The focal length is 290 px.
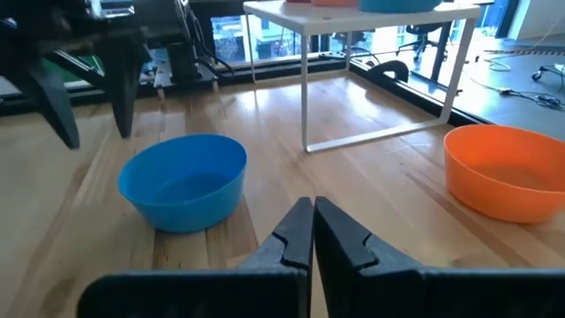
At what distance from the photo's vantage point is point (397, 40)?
11.639 feet

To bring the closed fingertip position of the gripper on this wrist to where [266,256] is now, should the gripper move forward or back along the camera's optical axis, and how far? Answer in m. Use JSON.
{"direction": "back", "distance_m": 0.045}

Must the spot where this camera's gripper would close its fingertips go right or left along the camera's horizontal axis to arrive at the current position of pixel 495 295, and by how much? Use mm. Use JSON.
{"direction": "right", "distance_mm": 16}

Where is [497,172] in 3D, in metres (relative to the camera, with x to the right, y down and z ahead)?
(0.228, 0.013, 0.315)

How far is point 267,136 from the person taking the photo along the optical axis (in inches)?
16.55

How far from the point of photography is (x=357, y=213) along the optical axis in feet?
0.915

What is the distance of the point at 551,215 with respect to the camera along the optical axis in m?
0.244

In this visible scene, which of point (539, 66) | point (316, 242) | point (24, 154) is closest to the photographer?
point (316, 242)

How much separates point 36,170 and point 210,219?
0.275m

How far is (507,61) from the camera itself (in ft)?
10.937

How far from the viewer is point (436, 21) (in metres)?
0.329

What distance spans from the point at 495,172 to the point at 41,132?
0.638m

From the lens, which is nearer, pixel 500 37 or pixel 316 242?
pixel 316 242

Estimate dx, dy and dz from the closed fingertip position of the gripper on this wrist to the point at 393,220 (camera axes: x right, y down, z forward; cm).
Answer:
(8.7, 3.7, 15.9)

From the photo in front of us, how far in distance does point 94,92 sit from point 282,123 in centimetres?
39.0

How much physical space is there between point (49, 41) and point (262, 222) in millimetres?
222

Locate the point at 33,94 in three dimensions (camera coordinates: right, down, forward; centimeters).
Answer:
(-19.1, -5.0, 21.8)

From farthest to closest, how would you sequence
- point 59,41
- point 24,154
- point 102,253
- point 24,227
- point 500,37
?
point 500,37 > point 24,154 > point 24,227 > point 102,253 > point 59,41

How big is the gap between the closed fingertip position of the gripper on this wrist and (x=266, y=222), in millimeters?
172

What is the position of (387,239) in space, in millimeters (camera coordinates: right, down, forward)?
(86, 68, 249)

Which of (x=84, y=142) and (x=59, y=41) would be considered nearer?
(x=59, y=41)

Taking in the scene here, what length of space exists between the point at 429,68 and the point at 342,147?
330.7 centimetres

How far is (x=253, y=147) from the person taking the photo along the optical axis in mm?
394

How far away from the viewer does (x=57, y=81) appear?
9.74 inches

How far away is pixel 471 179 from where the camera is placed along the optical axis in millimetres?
255

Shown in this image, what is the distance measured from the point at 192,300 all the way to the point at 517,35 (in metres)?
5.443
